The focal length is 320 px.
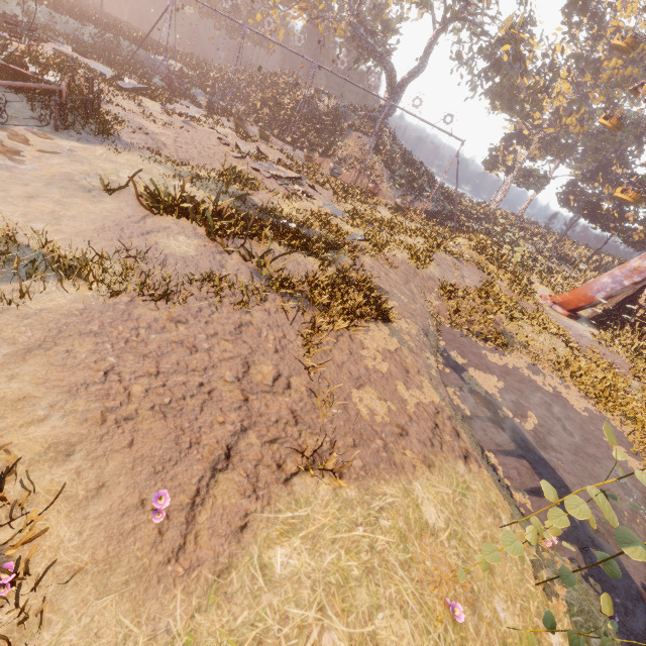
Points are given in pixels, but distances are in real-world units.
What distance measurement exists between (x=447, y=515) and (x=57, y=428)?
5352mm

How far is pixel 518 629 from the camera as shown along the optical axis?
404 centimetres

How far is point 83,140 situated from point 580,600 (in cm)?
1636

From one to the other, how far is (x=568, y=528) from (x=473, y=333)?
279 inches

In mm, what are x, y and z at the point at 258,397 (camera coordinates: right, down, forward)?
(-1010, 1169, 5090)

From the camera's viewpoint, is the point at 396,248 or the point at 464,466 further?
the point at 396,248

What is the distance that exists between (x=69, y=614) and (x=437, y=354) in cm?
924

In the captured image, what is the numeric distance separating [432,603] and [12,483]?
184 inches

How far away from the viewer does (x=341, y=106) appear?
1300 inches

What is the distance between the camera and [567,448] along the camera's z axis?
876 centimetres

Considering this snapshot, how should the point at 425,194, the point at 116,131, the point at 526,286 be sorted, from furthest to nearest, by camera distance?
the point at 425,194
the point at 526,286
the point at 116,131

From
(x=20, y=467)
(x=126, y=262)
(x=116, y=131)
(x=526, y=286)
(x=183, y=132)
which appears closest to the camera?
(x=20, y=467)

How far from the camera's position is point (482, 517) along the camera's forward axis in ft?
17.5

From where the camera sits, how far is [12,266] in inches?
192

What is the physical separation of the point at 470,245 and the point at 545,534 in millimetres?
22340

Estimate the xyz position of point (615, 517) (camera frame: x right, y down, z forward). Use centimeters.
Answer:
(371, 247, 411)

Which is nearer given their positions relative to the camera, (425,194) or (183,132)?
(183,132)

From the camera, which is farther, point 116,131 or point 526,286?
point 526,286

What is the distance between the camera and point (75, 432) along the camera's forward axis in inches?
144

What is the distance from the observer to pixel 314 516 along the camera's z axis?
4.00m

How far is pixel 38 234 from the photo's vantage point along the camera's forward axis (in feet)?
19.5

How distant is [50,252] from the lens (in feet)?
18.9

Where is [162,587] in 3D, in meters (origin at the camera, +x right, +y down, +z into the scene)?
(-1.46, 2.41, 2.94)
